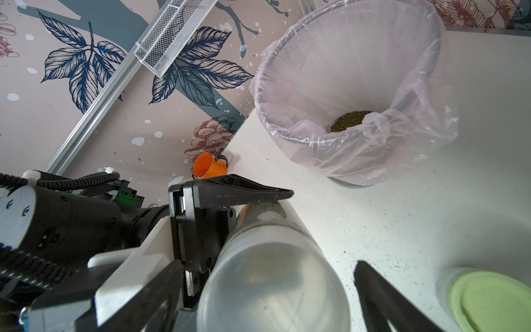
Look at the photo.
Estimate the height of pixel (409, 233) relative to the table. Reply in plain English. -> It's 0 millimeters up.
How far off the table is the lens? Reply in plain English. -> The camera is at 466 millimeters.
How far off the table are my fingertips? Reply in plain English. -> The drop is 372 millimeters.
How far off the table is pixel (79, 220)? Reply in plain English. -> Its height is 412 millimeters.
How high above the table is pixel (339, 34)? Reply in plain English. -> It's 227 millimeters up.
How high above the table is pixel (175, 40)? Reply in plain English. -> Its height is 320 millimeters.
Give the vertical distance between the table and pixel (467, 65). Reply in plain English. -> Its height is 0 millimeters.
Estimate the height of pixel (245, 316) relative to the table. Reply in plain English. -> It's 384 millimeters up.
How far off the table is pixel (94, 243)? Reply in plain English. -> Its height is 396 millimeters.
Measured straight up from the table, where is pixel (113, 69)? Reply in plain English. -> It's 375 millimeters up.
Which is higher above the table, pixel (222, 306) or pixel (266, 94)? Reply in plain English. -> It's pixel (222, 306).
